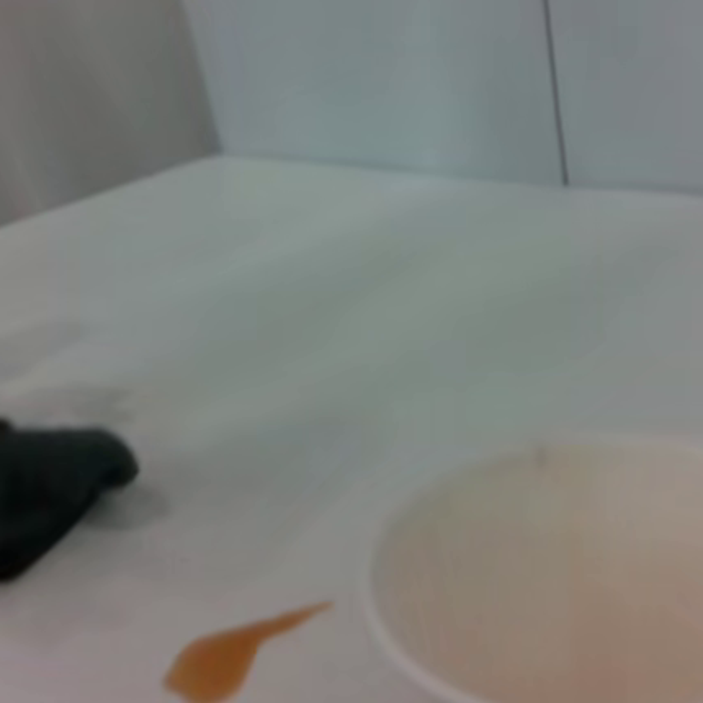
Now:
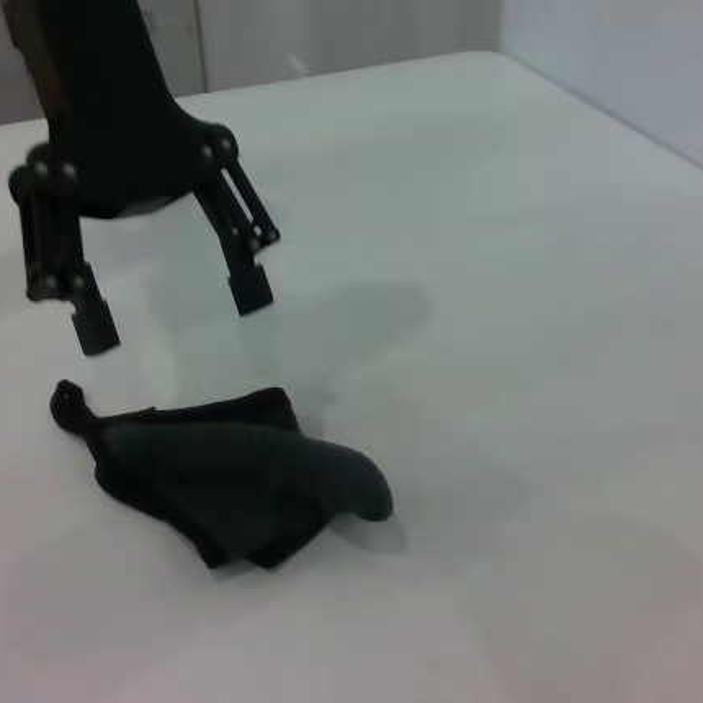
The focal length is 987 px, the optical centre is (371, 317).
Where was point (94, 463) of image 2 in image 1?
out of view
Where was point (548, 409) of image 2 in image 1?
[311, 365]
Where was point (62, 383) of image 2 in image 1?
out of view
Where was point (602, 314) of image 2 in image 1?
[353, 287]
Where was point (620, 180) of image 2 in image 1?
[352, 200]
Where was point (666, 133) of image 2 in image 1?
[384, 155]
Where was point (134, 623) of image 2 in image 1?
out of view
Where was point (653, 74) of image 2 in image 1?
[354, 107]
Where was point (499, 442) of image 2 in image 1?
[264, 403]
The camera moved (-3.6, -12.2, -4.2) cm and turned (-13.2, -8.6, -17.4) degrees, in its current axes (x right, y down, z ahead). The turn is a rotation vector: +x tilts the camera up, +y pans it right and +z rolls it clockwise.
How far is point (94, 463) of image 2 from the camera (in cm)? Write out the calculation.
In image 1: out of view, so can't triangulate
Depth by eye: about 43.8 cm
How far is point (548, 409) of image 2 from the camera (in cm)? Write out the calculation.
In image 1: (311, 365)
Lens distortion: small
With the camera's turn undone = (311, 365) rotated by (13.2, 8.6, 17.4) degrees = (481, 141)
Disparity in y = 141 - 409 = -268 px
Pixels from centre = 141 - 317 = -176 px
Depth = (focal length * move down - pixels from centre * move ahead) / disparity = (987 * (-12.2) - (-176) * (-4.2)) / (-268) = (-12041.4 - 739.2) / (-268) = -12780.6 / (-268) = 47.7 cm
